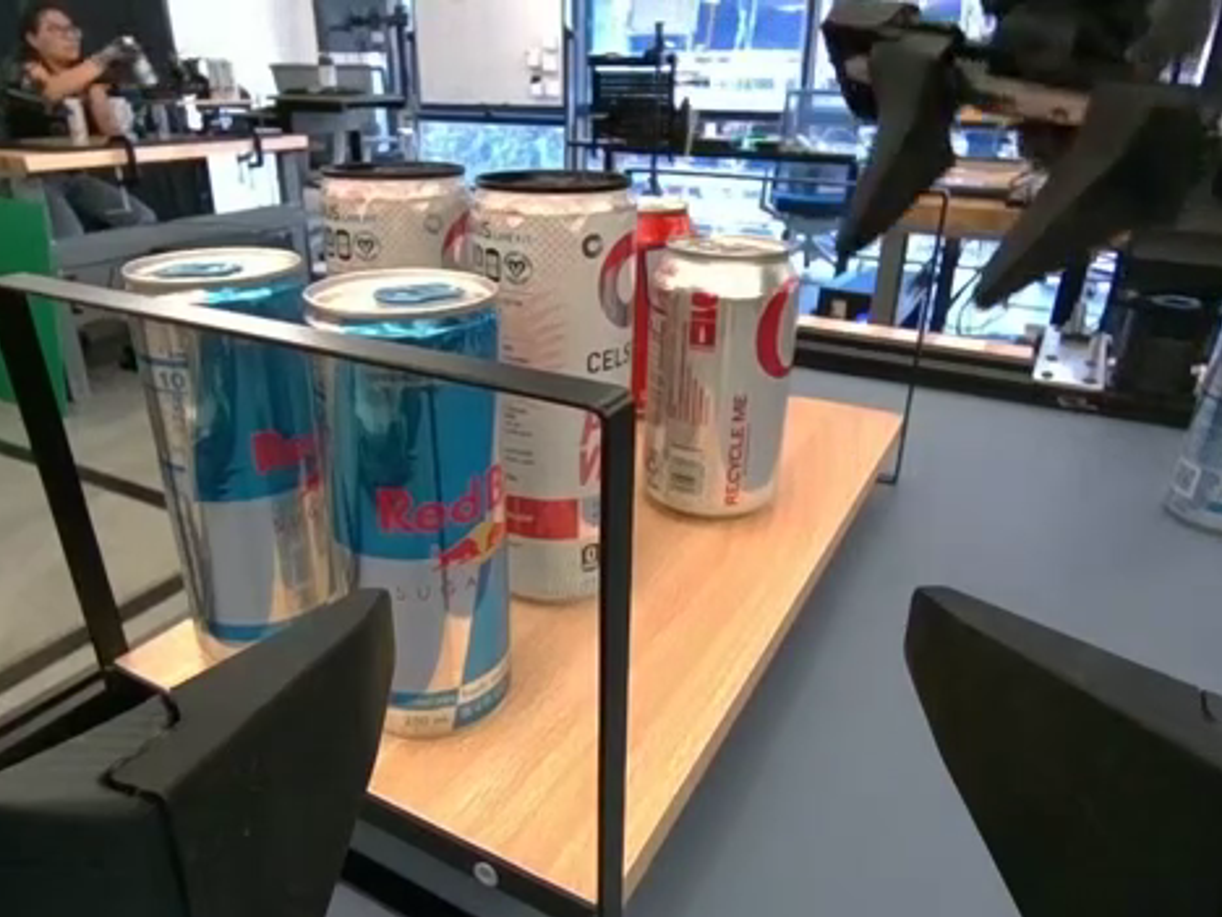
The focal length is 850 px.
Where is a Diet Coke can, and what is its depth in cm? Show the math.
Location: (724, 301)
Opposite edges: (712, 516), (728, 239)
Apparent size = sqrt((728 - 712)^2 + (516 - 239)^2) = 277 px
Actual size ≈ 12.5 cm
Distance = focal length * actual size / apparent size = 850 * 12.5 / 277 = 38.4 cm
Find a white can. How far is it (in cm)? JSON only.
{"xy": [549, 212], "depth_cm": 26.6}
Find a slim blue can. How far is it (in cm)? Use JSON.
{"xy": [411, 421], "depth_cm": 21.8}
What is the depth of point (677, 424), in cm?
39.0
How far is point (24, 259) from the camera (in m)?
2.982
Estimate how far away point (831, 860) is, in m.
0.281
